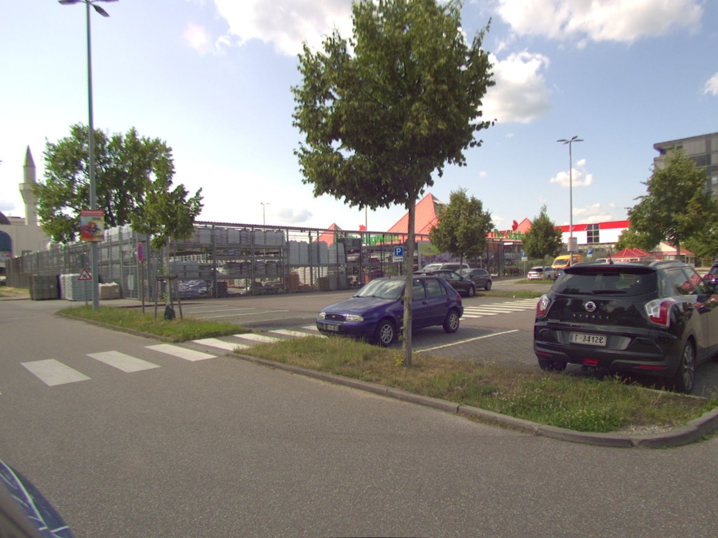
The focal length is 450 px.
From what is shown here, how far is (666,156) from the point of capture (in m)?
18.5

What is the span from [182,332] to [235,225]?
66.0ft

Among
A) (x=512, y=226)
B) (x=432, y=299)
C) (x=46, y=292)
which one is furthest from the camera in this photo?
(x=512, y=226)

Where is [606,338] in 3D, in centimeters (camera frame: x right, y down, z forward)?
(292, 80, 515)

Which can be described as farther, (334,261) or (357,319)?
(334,261)

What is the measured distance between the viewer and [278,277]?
31878mm

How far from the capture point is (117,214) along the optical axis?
65.0 metres

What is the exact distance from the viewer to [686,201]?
17893 millimetres

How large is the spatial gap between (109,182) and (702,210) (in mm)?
68709

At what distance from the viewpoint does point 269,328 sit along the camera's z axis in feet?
40.8

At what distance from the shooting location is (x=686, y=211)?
17793 millimetres

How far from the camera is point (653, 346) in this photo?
484 cm

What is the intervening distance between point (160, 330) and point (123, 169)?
213 ft

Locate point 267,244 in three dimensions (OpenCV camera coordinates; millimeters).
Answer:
(-6348, -1675, 31518)

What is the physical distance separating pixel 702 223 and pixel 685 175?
6.47ft

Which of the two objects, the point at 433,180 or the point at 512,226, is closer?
the point at 433,180

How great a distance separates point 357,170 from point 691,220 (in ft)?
53.9

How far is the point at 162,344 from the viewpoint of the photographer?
985cm

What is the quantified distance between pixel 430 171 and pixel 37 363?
24.9 feet

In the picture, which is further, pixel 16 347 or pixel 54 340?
pixel 54 340

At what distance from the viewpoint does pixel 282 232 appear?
33.5 meters

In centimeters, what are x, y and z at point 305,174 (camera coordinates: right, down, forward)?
(-82, -143, 698)

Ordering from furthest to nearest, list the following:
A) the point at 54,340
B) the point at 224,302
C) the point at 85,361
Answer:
the point at 224,302, the point at 54,340, the point at 85,361
